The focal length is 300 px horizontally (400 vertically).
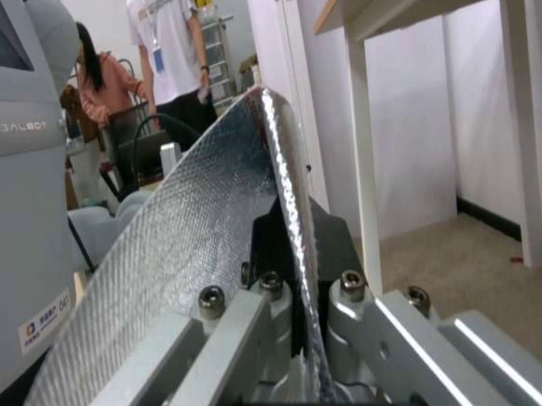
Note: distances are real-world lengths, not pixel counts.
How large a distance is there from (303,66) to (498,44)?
27.15 inches

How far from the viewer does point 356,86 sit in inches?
33.99

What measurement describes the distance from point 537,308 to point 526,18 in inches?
26.10

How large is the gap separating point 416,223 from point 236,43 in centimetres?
348.2

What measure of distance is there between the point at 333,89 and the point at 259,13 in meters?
0.392

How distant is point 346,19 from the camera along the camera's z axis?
2.594ft

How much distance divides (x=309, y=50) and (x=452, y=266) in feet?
2.795

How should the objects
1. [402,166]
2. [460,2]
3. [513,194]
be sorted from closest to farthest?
[460,2] < [513,194] < [402,166]

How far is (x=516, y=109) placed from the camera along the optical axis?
89.8cm

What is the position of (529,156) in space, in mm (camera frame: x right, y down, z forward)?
(800, -109, 920)

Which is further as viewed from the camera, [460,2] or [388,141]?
[388,141]

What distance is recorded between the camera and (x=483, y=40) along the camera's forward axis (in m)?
1.116

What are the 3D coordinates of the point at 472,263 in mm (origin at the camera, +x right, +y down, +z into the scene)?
(744, 167, 1104)

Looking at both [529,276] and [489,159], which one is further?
[489,159]

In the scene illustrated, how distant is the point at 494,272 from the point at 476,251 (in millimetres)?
127

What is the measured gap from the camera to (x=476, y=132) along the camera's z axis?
124.3 centimetres

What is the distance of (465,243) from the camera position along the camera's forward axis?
1.220 m

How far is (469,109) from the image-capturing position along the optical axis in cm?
125.9

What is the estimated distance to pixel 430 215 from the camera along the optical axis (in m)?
1.426

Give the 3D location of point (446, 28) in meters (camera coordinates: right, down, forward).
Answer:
(0.770, -0.574, 1.298)

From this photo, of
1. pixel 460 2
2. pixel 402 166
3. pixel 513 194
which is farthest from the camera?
pixel 402 166

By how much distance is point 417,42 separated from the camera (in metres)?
1.271

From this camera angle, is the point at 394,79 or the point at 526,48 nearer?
the point at 526,48
